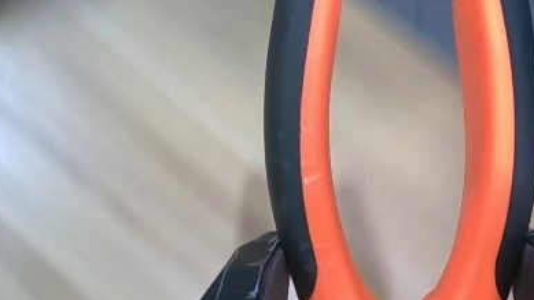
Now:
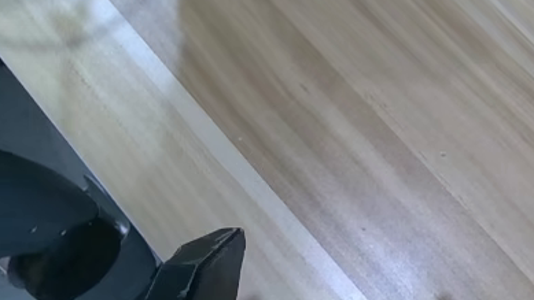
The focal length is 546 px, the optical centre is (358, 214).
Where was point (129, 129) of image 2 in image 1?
out of view
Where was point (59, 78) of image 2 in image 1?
out of view
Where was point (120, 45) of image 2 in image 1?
out of view
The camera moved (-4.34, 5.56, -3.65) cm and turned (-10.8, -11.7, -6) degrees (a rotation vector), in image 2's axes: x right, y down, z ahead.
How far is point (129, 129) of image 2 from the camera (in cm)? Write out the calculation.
Same point in image 1: out of view, so can't triangulate
Depth by eye ≈ 23.3 cm
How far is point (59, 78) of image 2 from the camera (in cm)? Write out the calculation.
Same point in image 1: out of view, so can't triangulate
Depth by eye ≈ 23.7 cm
